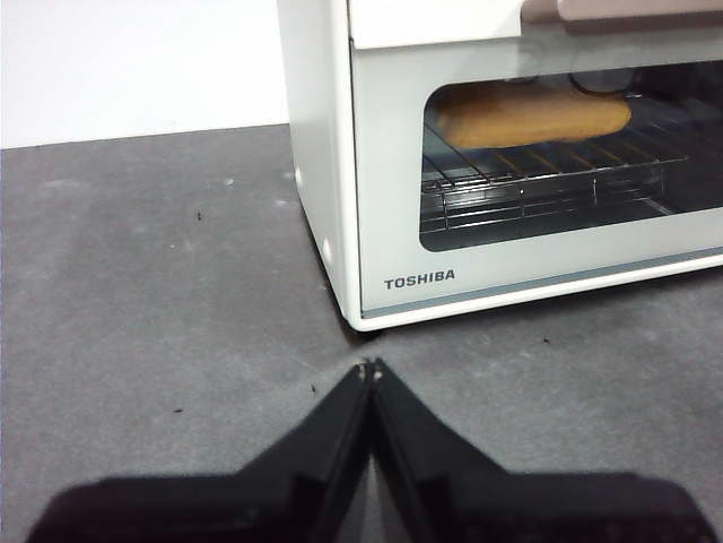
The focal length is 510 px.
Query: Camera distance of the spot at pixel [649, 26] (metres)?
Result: It's roughly 0.218 metres from the lens.
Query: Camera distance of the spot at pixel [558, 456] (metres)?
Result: It's roughly 0.249 metres from the lens.
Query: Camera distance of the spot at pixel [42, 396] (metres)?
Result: It's roughly 0.292 metres from the lens.
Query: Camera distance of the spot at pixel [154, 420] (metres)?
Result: It's roughly 0.276 metres from the lens.
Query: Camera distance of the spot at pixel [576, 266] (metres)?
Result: It's roughly 0.309 metres from the lens.
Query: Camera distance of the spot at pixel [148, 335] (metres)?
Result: It's roughly 0.336 metres from the lens.
